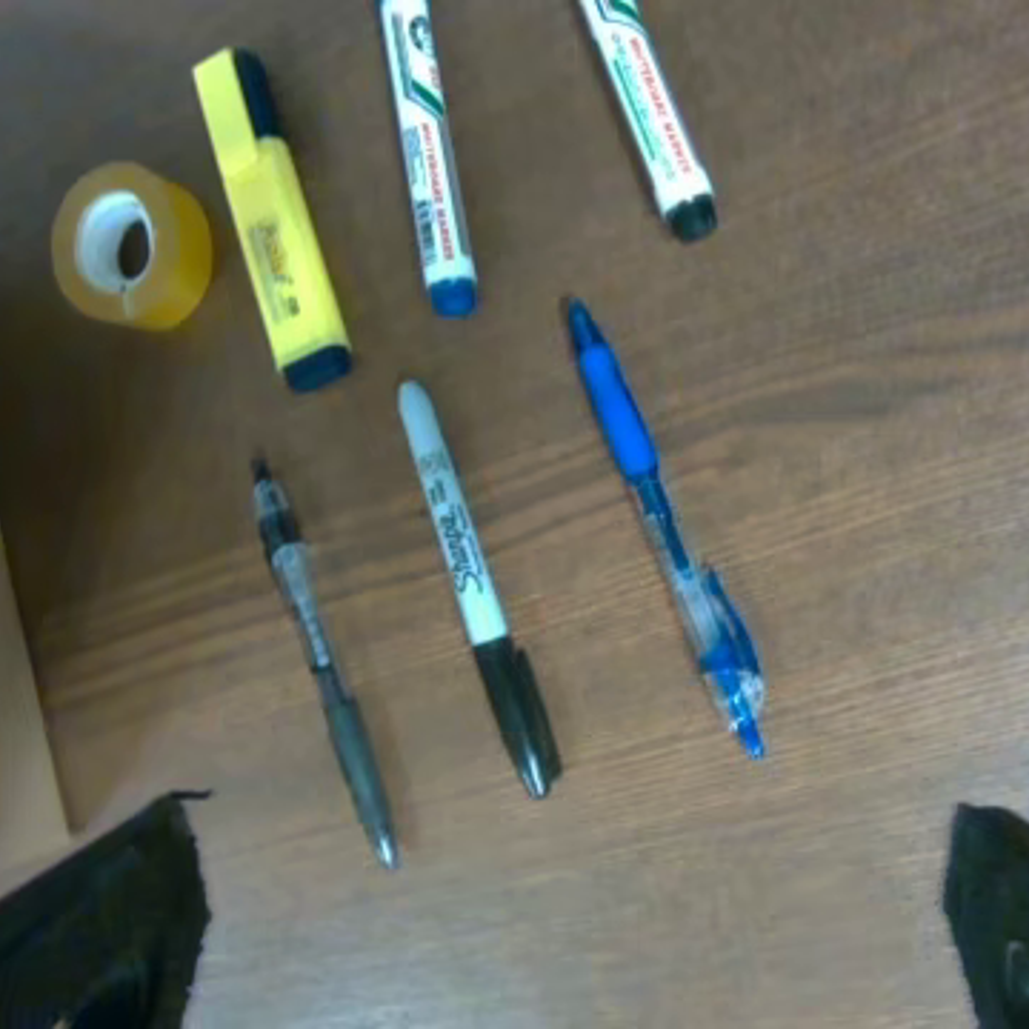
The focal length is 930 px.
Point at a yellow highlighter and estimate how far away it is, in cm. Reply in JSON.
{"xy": [310, 341], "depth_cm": 30.2}
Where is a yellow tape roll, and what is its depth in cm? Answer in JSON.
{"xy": [130, 230], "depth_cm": 33.8}
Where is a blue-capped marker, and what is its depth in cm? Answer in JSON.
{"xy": [721, 644], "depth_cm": 26.8}
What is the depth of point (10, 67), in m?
0.360
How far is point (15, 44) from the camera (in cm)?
35.9
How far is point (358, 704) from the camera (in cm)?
31.3
